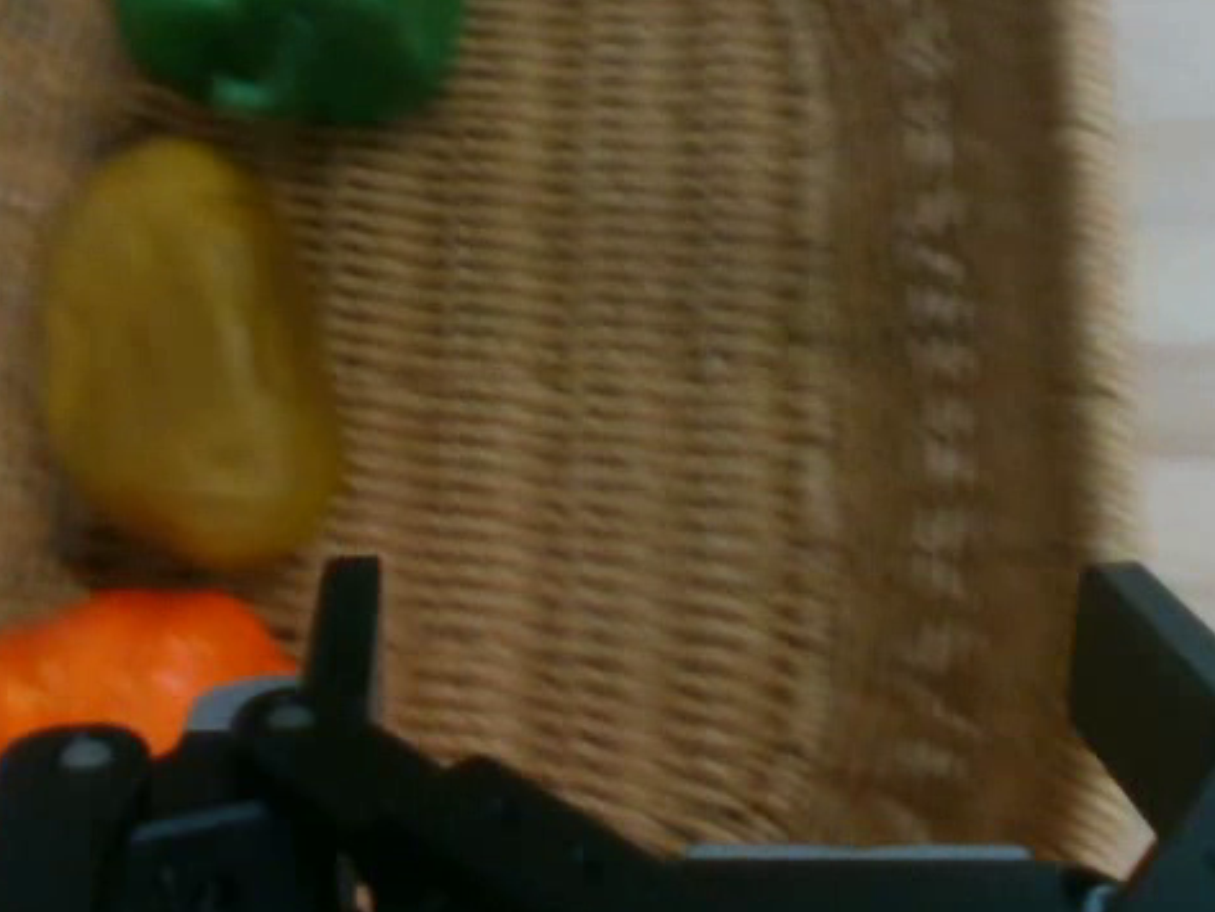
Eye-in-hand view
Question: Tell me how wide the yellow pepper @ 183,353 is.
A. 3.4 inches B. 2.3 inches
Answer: B

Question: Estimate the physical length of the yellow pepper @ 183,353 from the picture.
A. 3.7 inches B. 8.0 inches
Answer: A

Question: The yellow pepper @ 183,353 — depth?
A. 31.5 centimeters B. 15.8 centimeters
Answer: A

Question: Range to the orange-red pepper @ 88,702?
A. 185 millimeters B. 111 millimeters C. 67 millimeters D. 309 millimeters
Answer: D

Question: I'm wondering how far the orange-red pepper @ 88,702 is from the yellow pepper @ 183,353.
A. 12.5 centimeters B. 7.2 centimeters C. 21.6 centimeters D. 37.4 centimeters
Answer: B

